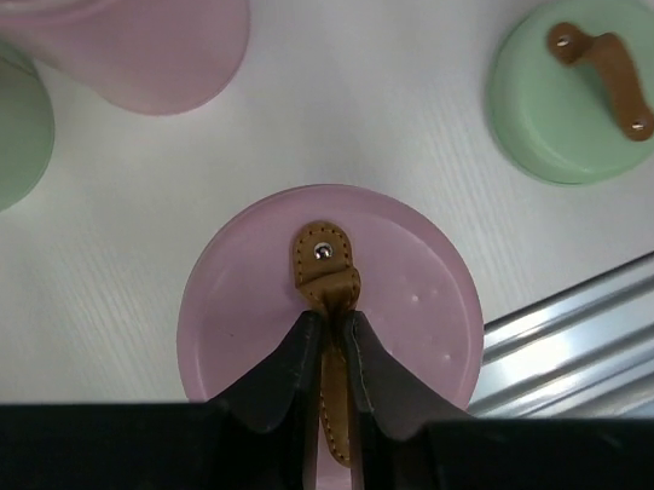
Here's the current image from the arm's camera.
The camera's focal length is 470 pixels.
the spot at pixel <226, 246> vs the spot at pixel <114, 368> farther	the spot at pixel <114, 368>
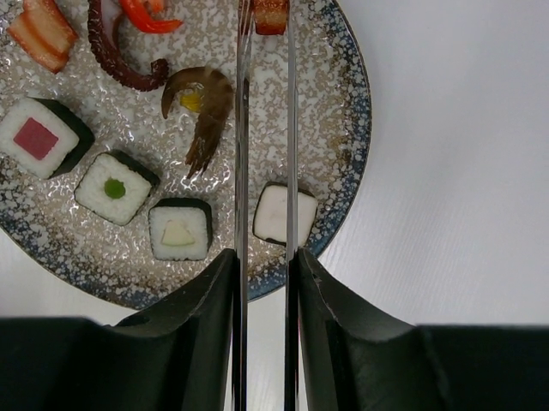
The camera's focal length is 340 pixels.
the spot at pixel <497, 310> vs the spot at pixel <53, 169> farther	the spot at pixel <497, 310>
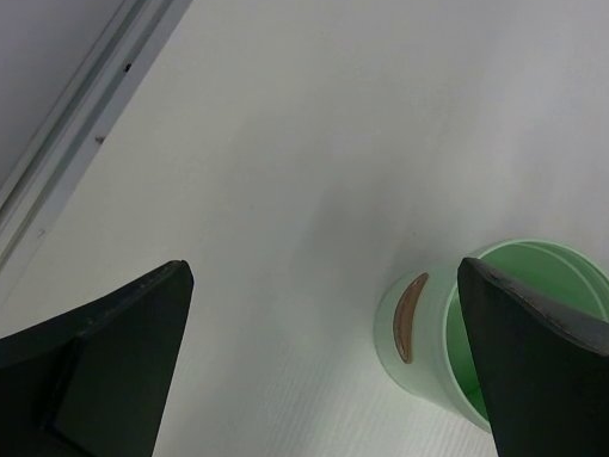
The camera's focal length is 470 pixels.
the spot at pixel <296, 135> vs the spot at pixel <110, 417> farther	the spot at pixel <296, 135>
